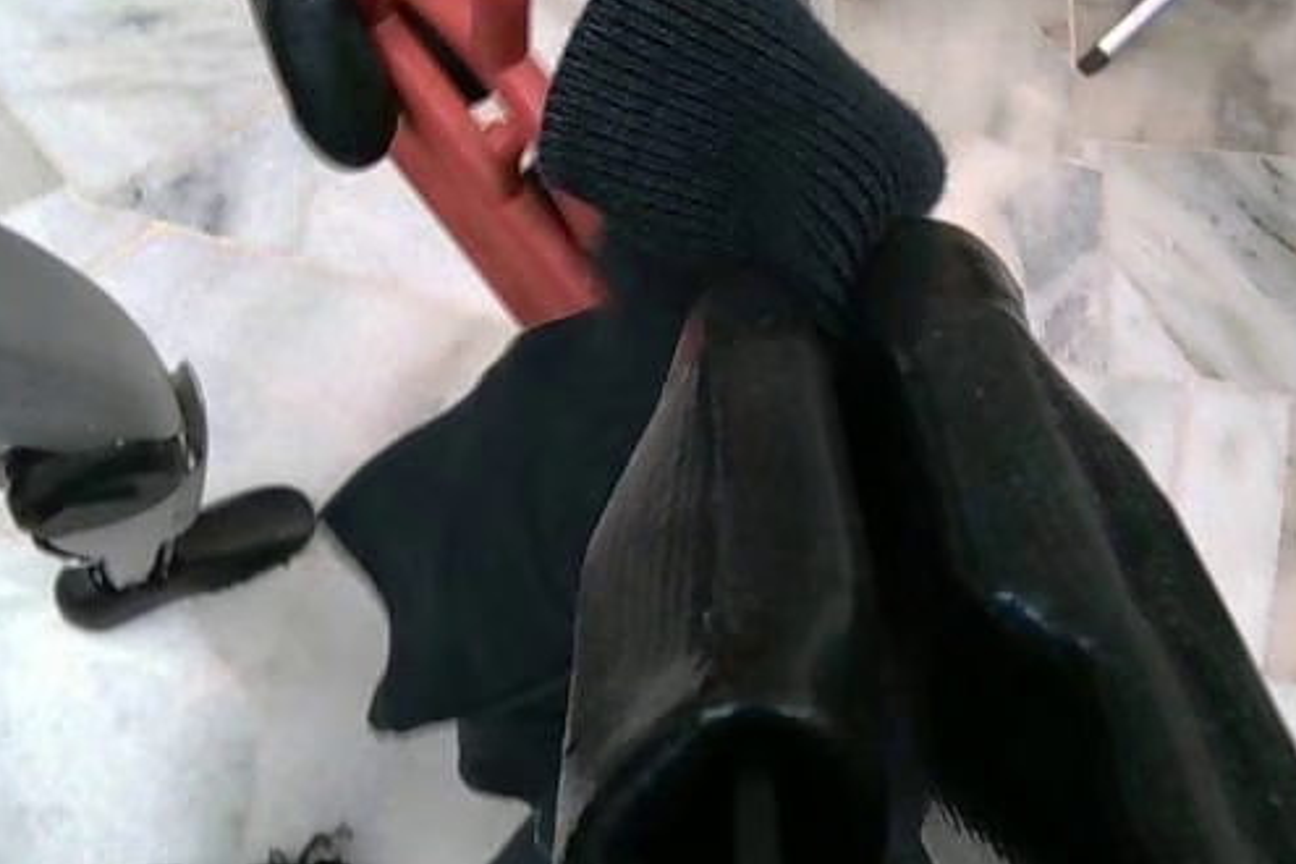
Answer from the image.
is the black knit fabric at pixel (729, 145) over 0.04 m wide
No
